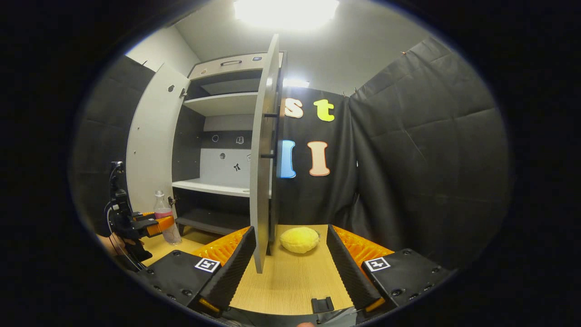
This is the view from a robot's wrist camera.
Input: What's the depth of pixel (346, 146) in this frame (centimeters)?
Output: 113.0 cm
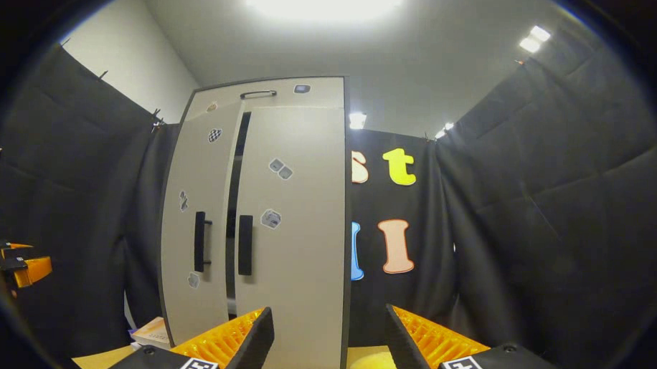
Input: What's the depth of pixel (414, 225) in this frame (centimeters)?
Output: 112.2 cm
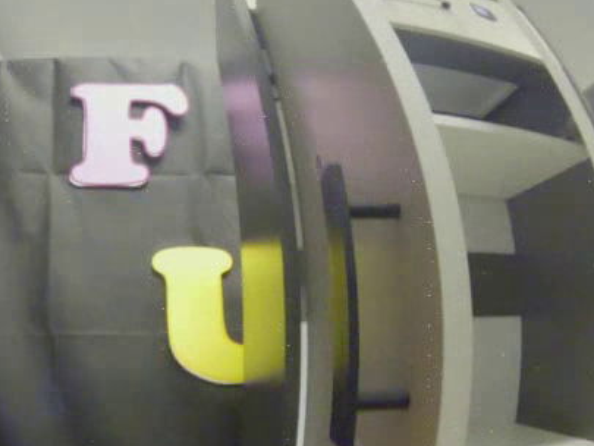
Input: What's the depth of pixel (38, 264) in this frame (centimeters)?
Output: 79.6 cm
